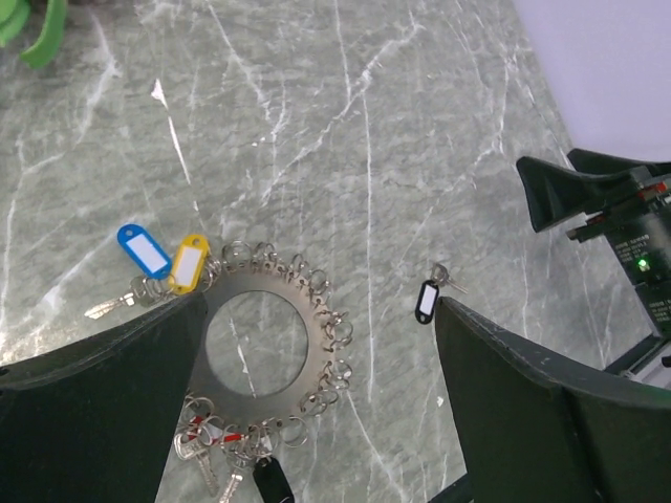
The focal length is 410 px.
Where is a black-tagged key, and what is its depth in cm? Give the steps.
Pixel: (427, 299)
Edge pixels: (422, 323), (432, 280)
Apparent span = √((432 − 422)² + (323 − 280)²) = 44 px
Real span ≈ 4.7 cm
Depth = focal length × real span ÷ apparent span = 410 × 4.7 ÷ 44 = 43.8 cm
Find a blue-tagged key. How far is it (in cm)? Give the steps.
Pixel: (138, 243)
Edge pixels: (123, 226), (166, 276)
Apparent span = √((166 − 123)² + (276 − 226)²) = 66 px
Real span ≈ 4.9 cm
Depth = focal length × real span ÷ apparent span = 410 × 4.9 ÷ 66 = 30.4 cm
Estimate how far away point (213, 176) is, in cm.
35.5
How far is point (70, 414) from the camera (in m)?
0.075
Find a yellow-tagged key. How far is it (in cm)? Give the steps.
Pixel: (194, 248)
Edge pixels: (175, 259), (201, 268)
Apparent span = √((201 − 175)² + (268 − 259)²) = 28 px
Real span ≈ 2.1 cm
Depth = focal length × real span ÷ apparent span = 410 × 2.1 ÷ 28 = 30.8 cm
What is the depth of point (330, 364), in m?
0.357
